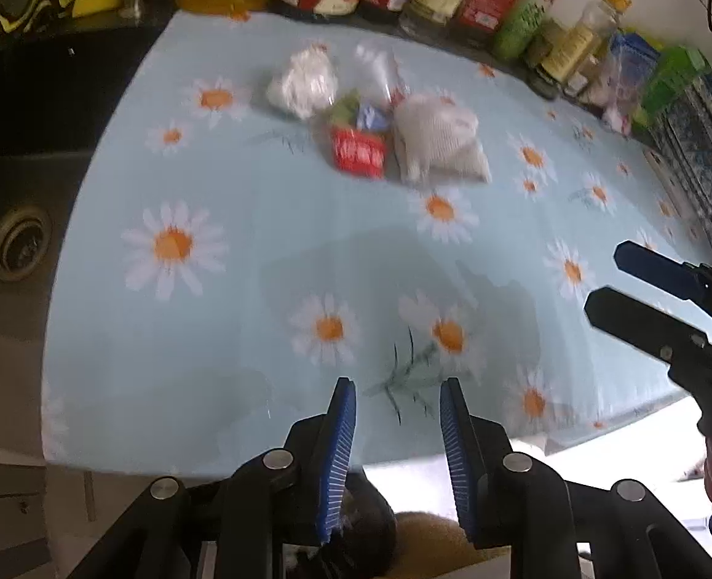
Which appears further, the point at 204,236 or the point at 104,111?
the point at 104,111

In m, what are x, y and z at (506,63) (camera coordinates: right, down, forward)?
(0.207, -0.328, 0.445)

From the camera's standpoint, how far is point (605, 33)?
32.6 cm

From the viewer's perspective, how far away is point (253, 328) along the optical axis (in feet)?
0.65

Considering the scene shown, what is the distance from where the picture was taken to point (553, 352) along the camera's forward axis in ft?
0.81

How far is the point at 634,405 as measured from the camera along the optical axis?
253 millimetres

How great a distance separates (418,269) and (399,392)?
8.1 centimetres

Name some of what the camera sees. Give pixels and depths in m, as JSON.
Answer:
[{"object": "red wrapper", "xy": [359, 152], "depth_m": 0.252}, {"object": "daisy-print cloth", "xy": [227, 352], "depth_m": 0.188}, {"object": "crumpled white tissue", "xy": [304, 82], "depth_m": 0.240}, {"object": "grey-white wadded bag", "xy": [438, 140], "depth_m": 0.244}]

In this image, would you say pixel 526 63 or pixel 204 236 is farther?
pixel 526 63

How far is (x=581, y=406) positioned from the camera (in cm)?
23.6

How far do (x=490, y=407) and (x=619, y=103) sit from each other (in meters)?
0.55

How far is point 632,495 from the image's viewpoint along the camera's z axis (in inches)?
2.15

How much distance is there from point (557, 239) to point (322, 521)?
315 millimetres

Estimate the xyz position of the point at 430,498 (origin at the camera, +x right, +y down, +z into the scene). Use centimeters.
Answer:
(21.0, 62.8, 99.9)

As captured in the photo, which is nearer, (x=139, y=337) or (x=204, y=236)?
(x=139, y=337)

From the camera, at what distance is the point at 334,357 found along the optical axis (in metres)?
0.20

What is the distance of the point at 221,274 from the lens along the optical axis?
20.5 cm

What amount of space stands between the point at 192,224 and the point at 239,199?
35 mm
